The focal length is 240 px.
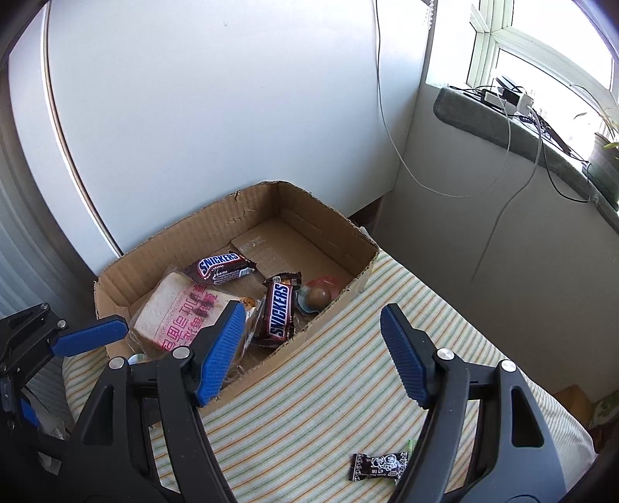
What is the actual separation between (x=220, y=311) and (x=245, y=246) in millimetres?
109

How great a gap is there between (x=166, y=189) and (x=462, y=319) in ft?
1.196

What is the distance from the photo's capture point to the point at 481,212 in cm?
43.9

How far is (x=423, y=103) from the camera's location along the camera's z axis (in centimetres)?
43.3

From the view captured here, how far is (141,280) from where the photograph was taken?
21.6 cm

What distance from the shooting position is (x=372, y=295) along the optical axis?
25.5 centimetres

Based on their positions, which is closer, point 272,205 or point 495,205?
point 272,205

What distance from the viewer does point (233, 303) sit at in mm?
109

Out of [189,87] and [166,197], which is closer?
[189,87]

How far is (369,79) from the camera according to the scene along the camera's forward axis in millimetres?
313

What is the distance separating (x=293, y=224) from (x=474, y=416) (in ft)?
1.061

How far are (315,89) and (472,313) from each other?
0.672m

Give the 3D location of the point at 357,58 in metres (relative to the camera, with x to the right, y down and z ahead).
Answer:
(0.069, -0.274, 0.269)

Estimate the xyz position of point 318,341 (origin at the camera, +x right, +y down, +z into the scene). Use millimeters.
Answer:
(7, 94, 217)

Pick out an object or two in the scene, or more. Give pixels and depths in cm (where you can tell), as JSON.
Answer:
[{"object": "cardboard box", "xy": [248, 217], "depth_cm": 29.6}, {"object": "windowsill", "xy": [522, 128]}, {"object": "striped cloth", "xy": [348, 387], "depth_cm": 18.7}, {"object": "round chocolate", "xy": [319, 296], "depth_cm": 22.8}, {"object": "bagged bread slice", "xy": [178, 310], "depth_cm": 18.4}, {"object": "small black candy", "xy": [381, 466]}]

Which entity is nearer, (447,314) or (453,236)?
(447,314)

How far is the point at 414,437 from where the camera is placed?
0.149 meters

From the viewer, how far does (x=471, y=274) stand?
0.517 m
